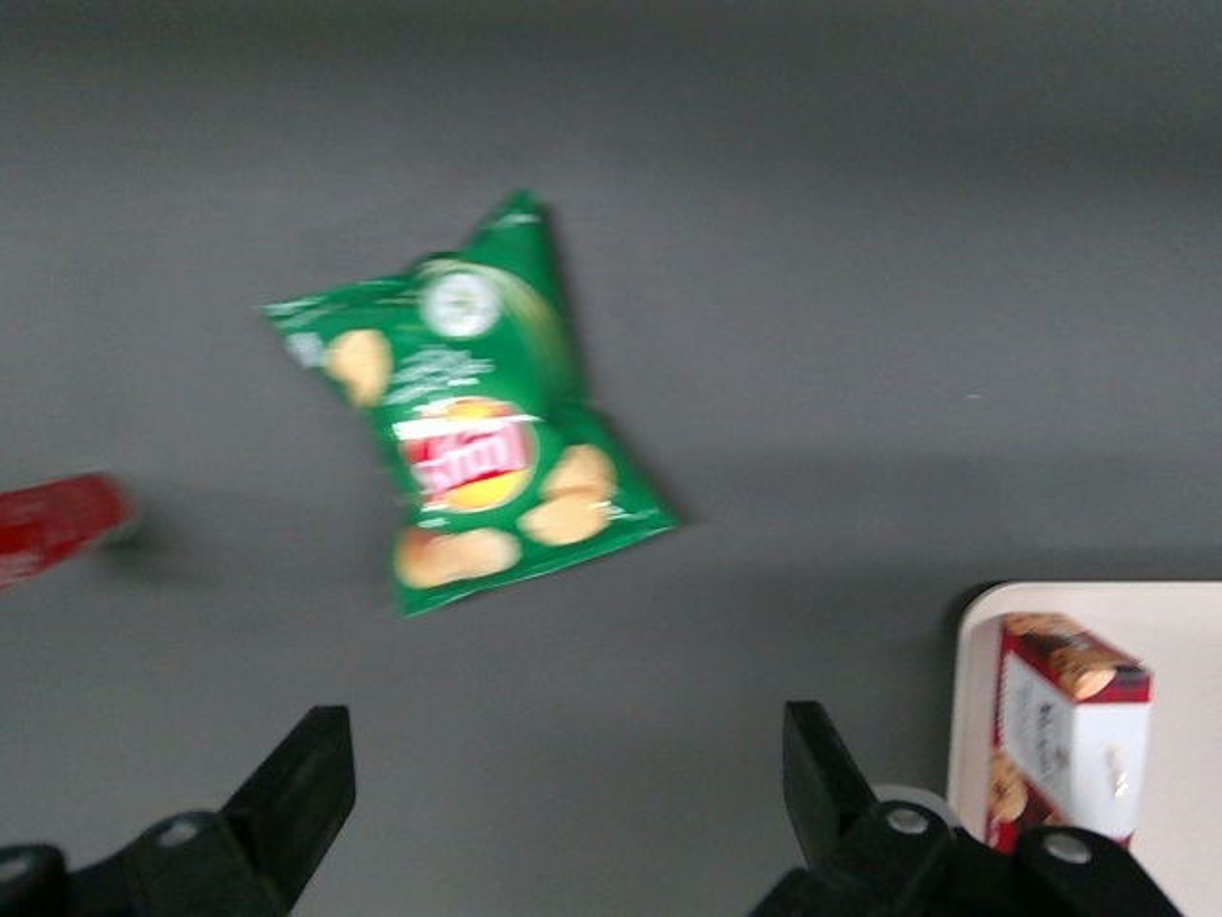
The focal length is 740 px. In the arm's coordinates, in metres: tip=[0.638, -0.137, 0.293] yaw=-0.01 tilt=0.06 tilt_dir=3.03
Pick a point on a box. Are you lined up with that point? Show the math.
Box: pixel (1070, 734)
Going straight down, the gripper lands at: (618, 484)
Gap right in the image ≈ 0.225 m
Gap up in the image ≈ -0.111 m
Image right, in the arm's axes = (cos(yaw), sin(yaw)) = (cos(-0.01), sin(-0.01)) = (1.000, -0.010)
Image up, in the arm's axes = (-sin(yaw), cos(yaw)) = (0.010, 1.000)
Move = gap right × image right + gap up × image up = 0.225 × (1.000, -0.010) + (-0.111) × (0.010, 1.000) = (0.224, -0.113) m
Goal = tip + move = (0.638, -0.137) + (0.224, -0.113) = (0.862, -0.250) m
Length of the move = √(0.224² + (-0.113)²) = 0.251 m
Lined up (within 0.02 m)? 0.251 ≥ 0.02, so no
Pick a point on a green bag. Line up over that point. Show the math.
Green bag: pixel (468, 409)
Going straight down, the gripper lands at: (618, 484)
Gap right in the image ≈ -0.081 m
Gap up in the image ≈ 0.044 m
Image right, in the arm's axes = (cos(yaw), sin(yaw)) = (cos(-0.01), sin(-0.01)) = (1.000, -0.010)
Image up, in the arm's axes = (-sin(yaw), cos(yaw)) = (0.010, 1.000)
Move = gap right × image right + gap up × image up = -0.081 × (1.000, -0.010) + 0.044 × (0.010, 1.000) = (-0.081, 0.045) m
Goal = tip + move = (0.638, -0.137) + (-0.081, 0.045) = (0.557, -0.092) m
Length of the move = √((-0.081)² + 0.045²) = 0.093 m
Already lined up (within 0.02 m)? 0.093 ≥ 0.02, so no
